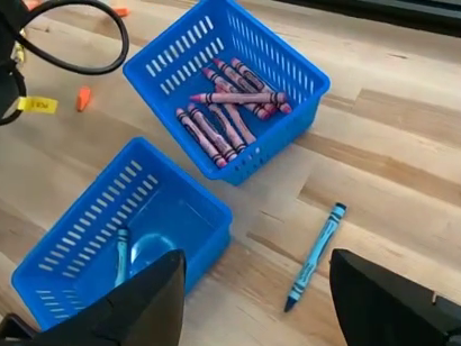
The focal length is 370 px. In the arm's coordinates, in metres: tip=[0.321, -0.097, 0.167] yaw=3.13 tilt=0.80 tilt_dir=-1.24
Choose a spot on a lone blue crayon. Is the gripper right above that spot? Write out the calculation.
Lone blue crayon: pixel (314, 256)
Going straight down, the gripper lands at: (323, 311)
Offset right in the picture ≈ -0.002 m
Offset up in the picture ≈ 0.040 m
Picture right, in the arm's axes = (cos(yaw), sin(yaw)) = (cos(3.13), sin(3.13)) = (-1.000, 0.012)
Picture up, in the arm's axes = (-sin(yaw), cos(yaw)) = (-0.012, -1.000)
Move = offset right × picture right + offset up × picture up = -0.002 × (-1.000, 0.012) + 0.040 × (-0.012, -1.000) = (0.002, -0.040) m
Target = tip + move = (0.321, -0.097) + (0.002, -0.040) = (0.323, -0.137) m
Length of the move = √(0.002² + (-0.040)²) = 0.040 m
Lined up (within 0.02 m)? 0.040 ≥ 0.02, so no
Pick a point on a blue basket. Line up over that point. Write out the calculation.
Blue basket: pixel (188, 230)
Going straight down, the gripper lands at: (323, 311)
Offset right in the picture ≈ -0.107 m
Offset up in the picture ≈ 0.069 m
Picture right, in the arm's axes = (cos(yaw), sin(yaw)) = (cos(3.13), sin(3.13)) = (-1.000, 0.012)
Picture up, in the arm's axes = (-sin(yaw), cos(yaw)) = (-0.012, -1.000)
Move = offset right × picture right + offset up × picture up = -0.107 × (-1.000, 0.012) + 0.069 × (-0.012, -1.000) = (0.106, -0.070) m
Target = tip + move = (0.321, -0.097) + (0.106, -0.070) = (0.427, -0.167) m
Length of the move = √(0.106² + (-0.070)²) = 0.127 m
Lined up before moving (within 0.02 m)? 0.127 ≥ 0.02, so no
